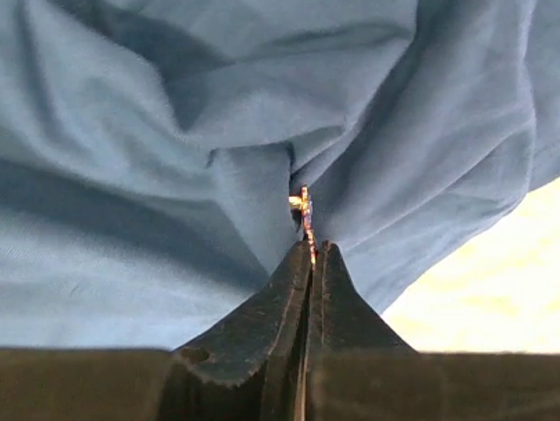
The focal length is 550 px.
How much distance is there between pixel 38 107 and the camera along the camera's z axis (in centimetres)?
18.0

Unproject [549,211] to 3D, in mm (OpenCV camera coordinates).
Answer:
(131, 0, 252)

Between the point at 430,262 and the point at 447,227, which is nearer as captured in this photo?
the point at 447,227

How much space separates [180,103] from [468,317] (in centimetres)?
20.2

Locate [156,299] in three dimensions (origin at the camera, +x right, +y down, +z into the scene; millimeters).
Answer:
(-50, 37, 233)

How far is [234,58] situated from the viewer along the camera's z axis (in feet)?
0.60

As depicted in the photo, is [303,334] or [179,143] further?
[179,143]

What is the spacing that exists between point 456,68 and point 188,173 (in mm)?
103

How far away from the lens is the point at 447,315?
0.29 metres

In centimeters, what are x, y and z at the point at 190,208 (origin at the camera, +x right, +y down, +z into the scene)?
(-3.4, -0.1, 21.3)

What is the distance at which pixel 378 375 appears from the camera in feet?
0.11

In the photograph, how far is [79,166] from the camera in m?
0.20

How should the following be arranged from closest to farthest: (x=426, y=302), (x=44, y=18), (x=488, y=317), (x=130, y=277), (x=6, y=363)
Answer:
(x=6, y=363) < (x=44, y=18) < (x=130, y=277) < (x=426, y=302) < (x=488, y=317)

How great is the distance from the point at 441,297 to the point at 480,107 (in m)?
0.12

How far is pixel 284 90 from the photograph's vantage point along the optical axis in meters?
0.18

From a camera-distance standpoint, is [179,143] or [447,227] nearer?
[179,143]

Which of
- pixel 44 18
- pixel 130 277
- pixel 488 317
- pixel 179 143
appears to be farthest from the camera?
pixel 488 317

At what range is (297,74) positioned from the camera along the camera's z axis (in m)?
0.18

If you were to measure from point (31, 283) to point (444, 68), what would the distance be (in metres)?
0.18

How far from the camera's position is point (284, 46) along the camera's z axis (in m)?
0.18

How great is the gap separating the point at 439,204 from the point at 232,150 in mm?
90

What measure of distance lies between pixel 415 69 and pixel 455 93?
17mm

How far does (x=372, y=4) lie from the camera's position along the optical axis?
0.574 ft
